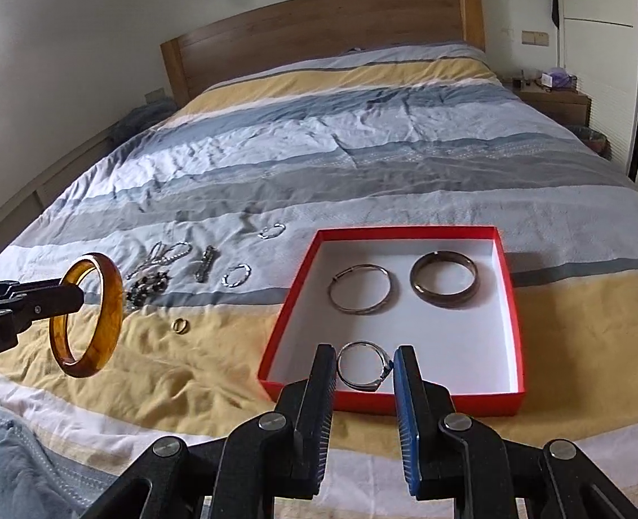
Point <353, 47> lies at roughly one hundred sixty-two centimetres from the camera.
Point <295, 389> lies at roughly ten centimetres from the camera.
Point <606, 386> lies at roughly twenty centimetres from the camera.
Point <114, 71> lies at roughly one hundred eighty centimetres from the camera.
Point <149, 14> lies at roughly one hundred sixty-one centimetres from the camera.
Point <440, 53> lies at roughly one hundred thirty-two centimetres from the camera.
Straight-line distance, point <440, 53> to point <114, 71>: two hundred four centimetres.
The camera sees point <386, 76> at a depth of one hundred thirty-one centimetres.
